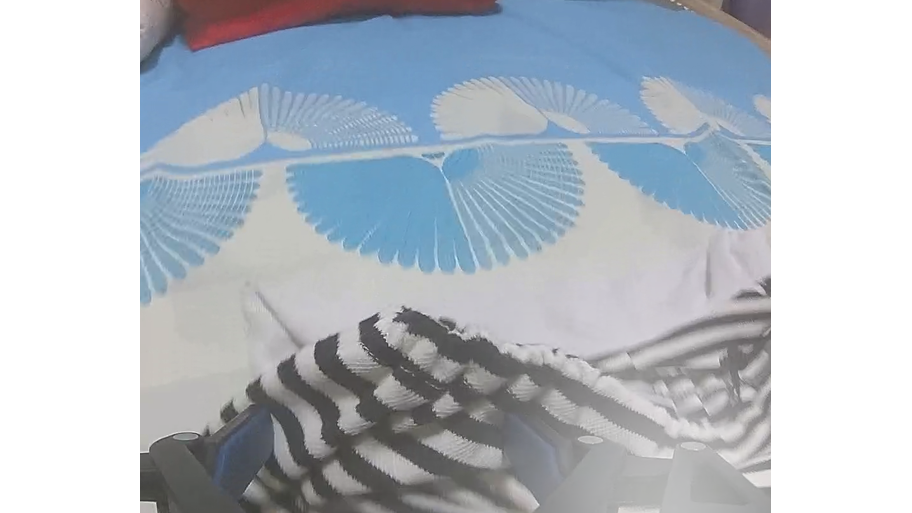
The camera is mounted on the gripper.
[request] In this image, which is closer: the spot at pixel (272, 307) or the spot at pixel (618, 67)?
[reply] the spot at pixel (272, 307)
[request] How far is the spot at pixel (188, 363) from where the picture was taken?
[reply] 24.9 cm
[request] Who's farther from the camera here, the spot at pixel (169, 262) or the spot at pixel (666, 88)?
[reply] the spot at pixel (666, 88)
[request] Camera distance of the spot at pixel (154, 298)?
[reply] 27.8 cm
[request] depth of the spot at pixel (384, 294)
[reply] 30.3 cm
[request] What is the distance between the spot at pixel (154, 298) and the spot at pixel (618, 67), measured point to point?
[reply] 68.9 cm
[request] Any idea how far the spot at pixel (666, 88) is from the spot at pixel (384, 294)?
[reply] 57.4 cm
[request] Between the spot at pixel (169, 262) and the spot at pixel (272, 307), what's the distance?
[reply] 9.9 cm
